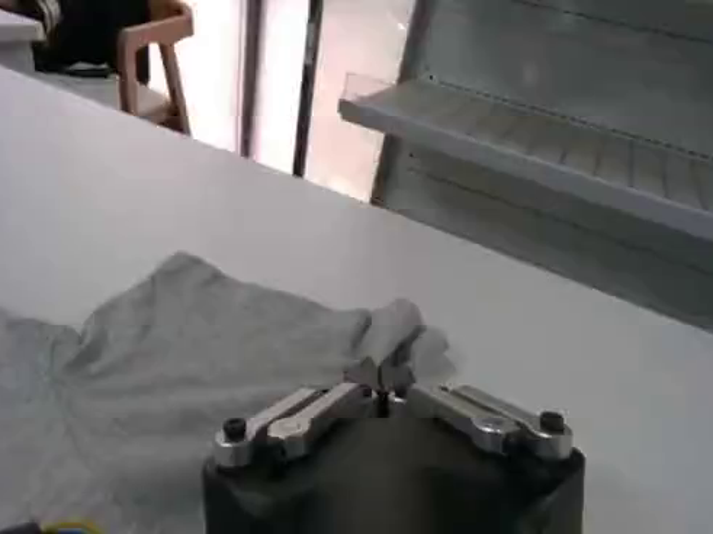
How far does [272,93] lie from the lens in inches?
67.93

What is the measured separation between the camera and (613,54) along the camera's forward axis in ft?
3.300

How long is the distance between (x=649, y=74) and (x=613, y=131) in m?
0.203

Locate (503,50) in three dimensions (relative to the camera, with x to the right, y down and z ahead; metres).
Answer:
(0.283, -0.418, 0.926)

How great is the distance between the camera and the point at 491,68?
932 millimetres

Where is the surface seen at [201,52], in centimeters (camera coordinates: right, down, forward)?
(-57.9, -79.8, 181.3)

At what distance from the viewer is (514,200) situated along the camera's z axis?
113.2 centimetres

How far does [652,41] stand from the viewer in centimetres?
96.4

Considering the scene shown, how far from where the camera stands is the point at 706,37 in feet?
3.029

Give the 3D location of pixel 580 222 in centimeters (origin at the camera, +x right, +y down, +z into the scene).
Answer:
(50.5, -10.0, 107.6)

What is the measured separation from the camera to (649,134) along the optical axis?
0.853 metres

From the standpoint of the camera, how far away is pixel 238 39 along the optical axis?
5.564 ft

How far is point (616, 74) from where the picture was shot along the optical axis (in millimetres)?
895
